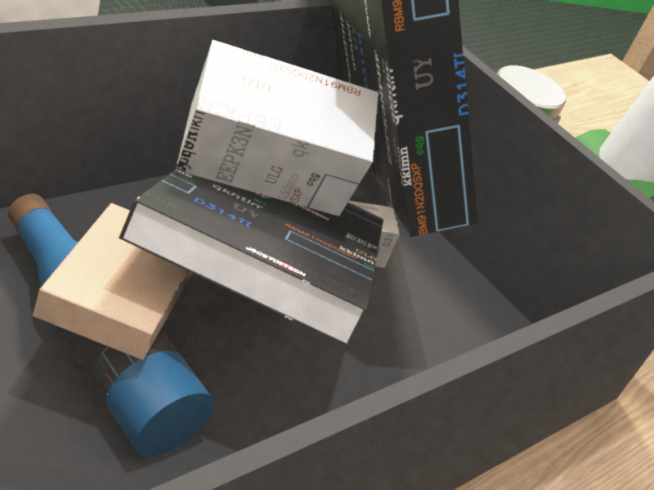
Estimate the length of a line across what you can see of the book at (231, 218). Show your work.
Physical size ≈ 15.9 cm
Edges: (156, 183), (370, 285)
Apparent size = √((370 − 156)² + (285 − 183)²) = 237 px
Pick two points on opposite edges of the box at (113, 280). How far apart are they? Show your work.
Physical size ≈ 7.9 cm
Edges: (68, 255), (169, 312)
Apparent size = √((169 − 68)² + (312 − 255)²) = 116 px
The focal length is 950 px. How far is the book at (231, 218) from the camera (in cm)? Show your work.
Distance from the camera = focal length × physical size / apparent size = 950 × 15.9 / 237 = 63.7 cm
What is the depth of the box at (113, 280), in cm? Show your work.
Distance from the camera = focal length × physical size / apparent size = 950 × 7.9 / 116 = 64.7 cm
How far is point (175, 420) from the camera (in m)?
0.63
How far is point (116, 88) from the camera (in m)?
0.77
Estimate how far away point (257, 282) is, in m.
0.60
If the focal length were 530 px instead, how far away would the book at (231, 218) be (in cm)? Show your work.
Distance from the camera = focal length × physical size / apparent size = 530 × 15.9 / 237 = 35.6 cm
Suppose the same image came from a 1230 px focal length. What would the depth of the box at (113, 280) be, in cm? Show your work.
Distance from the camera = focal length × physical size / apparent size = 1230 × 7.9 / 116 = 83.8 cm
